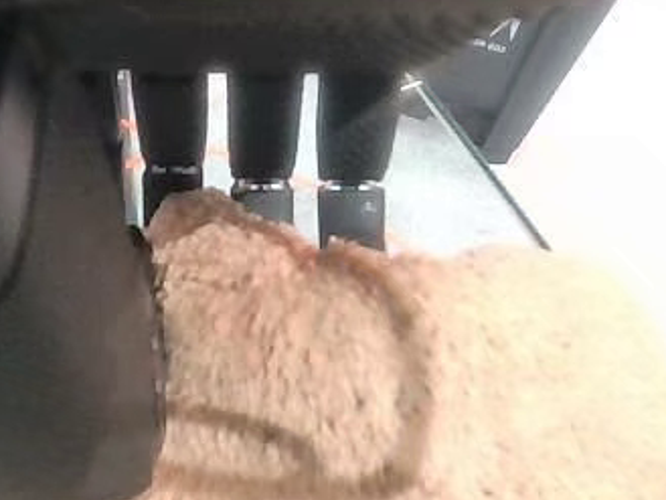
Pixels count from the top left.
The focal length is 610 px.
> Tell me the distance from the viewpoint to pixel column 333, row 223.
12.5 centimeters
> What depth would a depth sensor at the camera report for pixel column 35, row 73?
5.6 centimeters
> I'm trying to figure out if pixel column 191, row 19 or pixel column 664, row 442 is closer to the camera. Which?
Pixel column 191, row 19
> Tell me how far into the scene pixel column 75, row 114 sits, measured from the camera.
6.4 centimeters
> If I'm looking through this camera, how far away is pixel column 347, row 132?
11.9 centimeters
